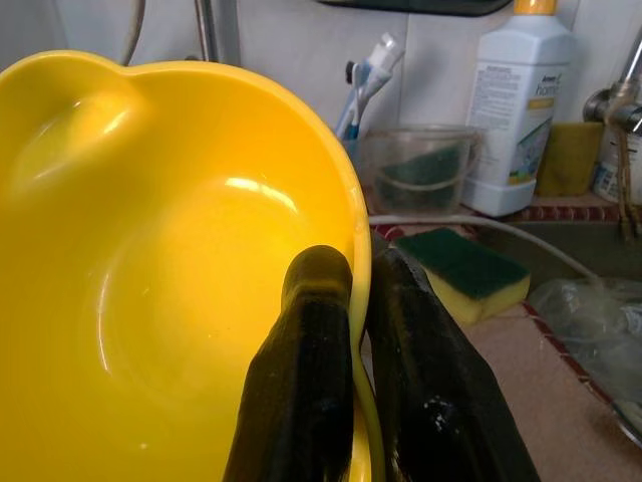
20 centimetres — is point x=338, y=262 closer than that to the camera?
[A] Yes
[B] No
A

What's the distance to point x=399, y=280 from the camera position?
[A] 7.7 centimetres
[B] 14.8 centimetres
A

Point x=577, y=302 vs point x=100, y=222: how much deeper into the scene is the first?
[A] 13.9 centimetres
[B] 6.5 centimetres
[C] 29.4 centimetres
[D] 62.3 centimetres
C

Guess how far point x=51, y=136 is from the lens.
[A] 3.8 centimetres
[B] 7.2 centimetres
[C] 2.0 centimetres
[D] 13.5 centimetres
D

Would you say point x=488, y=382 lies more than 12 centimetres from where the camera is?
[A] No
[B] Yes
A

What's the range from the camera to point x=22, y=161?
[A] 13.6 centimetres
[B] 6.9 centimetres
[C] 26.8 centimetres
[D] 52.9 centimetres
A

